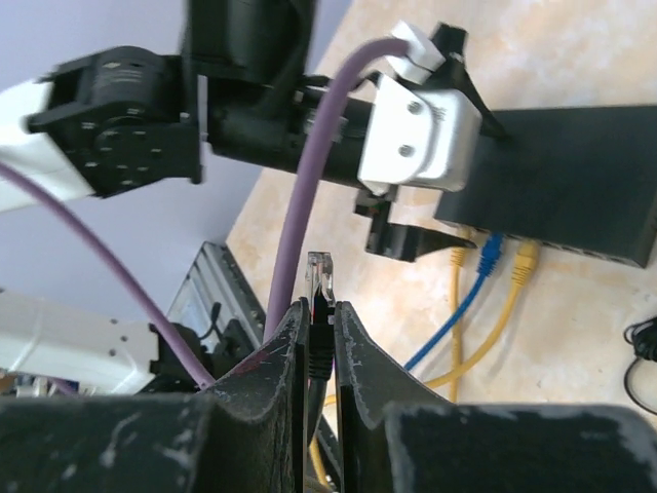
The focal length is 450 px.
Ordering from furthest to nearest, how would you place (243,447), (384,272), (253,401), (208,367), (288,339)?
(208,367) → (384,272) → (288,339) → (253,401) → (243,447)

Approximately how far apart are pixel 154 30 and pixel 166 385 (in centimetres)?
46.8

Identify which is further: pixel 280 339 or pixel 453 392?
pixel 453 392

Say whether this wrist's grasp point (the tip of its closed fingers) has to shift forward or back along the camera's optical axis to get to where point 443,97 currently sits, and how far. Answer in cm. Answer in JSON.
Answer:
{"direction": "forward", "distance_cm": 4.5}

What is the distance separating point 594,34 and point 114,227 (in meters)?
0.675

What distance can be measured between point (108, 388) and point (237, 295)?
0.244 meters

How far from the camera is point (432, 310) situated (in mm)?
388

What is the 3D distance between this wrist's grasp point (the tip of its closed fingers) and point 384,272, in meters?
0.302

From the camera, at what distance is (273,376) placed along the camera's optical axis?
0.279 ft

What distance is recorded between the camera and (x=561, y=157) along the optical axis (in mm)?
309

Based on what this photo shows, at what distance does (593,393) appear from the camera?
0.276 metres

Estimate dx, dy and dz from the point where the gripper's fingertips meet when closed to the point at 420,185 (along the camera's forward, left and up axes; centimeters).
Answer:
(7.0, -4.7, 5.2)

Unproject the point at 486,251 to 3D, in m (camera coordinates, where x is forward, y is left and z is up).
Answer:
(0.343, -0.123, -0.004)

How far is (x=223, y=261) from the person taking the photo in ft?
2.431

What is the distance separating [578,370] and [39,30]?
2.232 feet

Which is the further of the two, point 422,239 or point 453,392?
point 453,392

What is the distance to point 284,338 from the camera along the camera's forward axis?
10.7cm

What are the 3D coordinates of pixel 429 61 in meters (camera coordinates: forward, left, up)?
(0.192, -0.044, 0.080)

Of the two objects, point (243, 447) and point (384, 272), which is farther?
point (384, 272)

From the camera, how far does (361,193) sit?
0.319 meters

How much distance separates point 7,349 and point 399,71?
38.0 centimetres

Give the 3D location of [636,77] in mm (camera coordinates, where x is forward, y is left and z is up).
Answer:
(308, -219, 120)

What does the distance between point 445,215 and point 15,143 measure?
29.8 centimetres

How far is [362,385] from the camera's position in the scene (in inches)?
3.15

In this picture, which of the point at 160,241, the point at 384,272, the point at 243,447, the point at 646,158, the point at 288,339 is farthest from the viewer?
the point at 160,241

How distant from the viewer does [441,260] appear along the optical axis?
0.395 meters

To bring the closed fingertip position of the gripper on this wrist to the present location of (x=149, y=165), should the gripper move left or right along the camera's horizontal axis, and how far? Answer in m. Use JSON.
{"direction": "left", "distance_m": 0.102}
